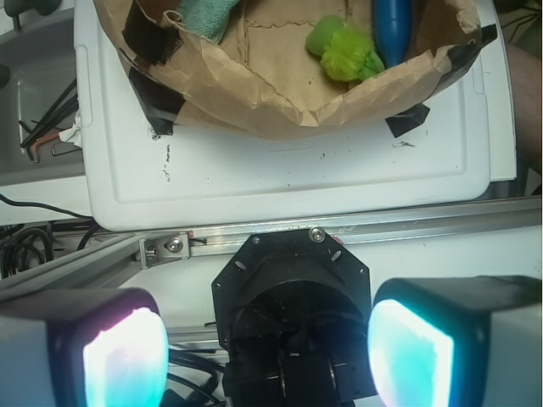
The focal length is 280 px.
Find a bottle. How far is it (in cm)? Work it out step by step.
Pixel: (391, 26)
Endpoints: (375, 33), (411, 33)
Size in the image = 411 - 375 = 36 px
Physical size ≈ 3.0 cm
Depth = focal length × physical size / size in the image = 280 × 3.0 / 36 = 23.3 cm
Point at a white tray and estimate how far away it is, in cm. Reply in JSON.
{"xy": [288, 173], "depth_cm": 25.7}
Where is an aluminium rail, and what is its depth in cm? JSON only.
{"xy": [383, 230], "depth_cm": 25.7}
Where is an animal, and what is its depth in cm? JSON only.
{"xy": [344, 47], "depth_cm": 22.3}
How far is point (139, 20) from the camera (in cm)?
13.5
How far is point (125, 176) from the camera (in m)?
0.263
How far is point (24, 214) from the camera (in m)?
0.293
